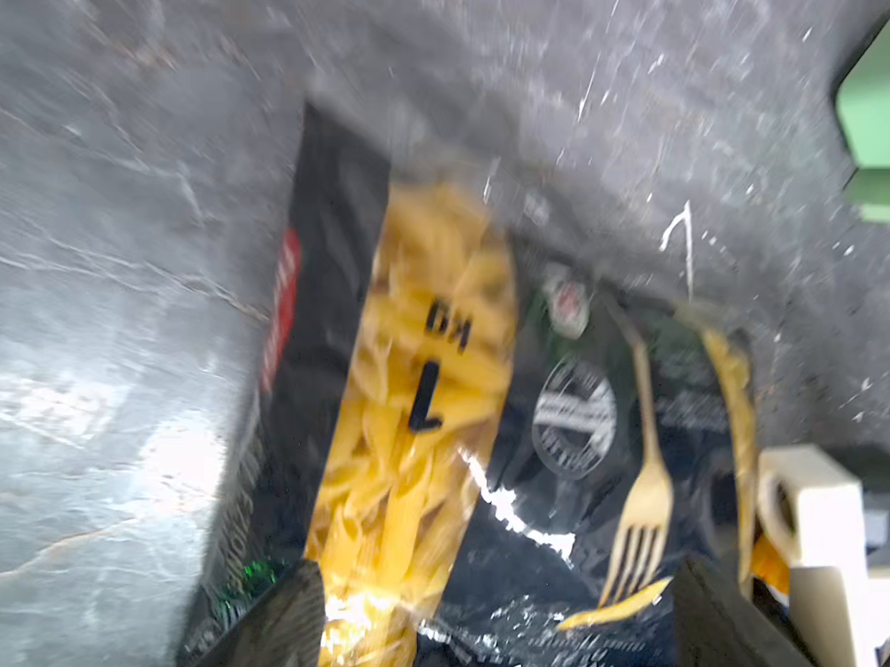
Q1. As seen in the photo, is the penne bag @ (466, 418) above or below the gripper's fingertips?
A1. above

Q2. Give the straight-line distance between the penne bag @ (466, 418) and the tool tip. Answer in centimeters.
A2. about 4 cm

